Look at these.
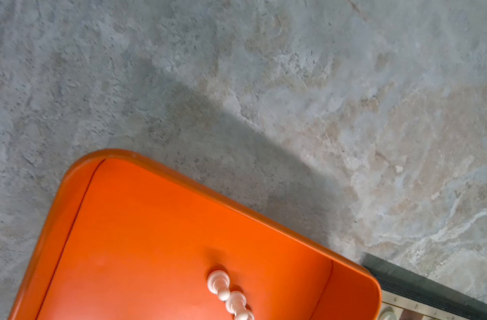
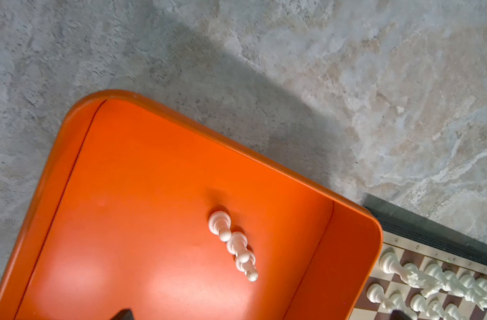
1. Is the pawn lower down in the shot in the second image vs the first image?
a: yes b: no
b
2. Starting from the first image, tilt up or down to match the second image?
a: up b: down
b
